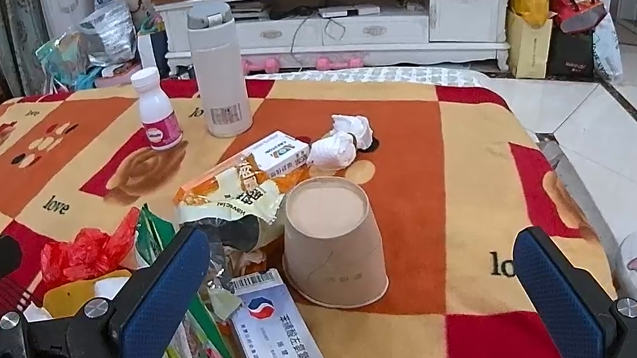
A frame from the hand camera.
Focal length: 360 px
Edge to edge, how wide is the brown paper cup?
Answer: 2.5 in
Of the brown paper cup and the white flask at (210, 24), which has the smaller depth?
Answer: the brown paper cup
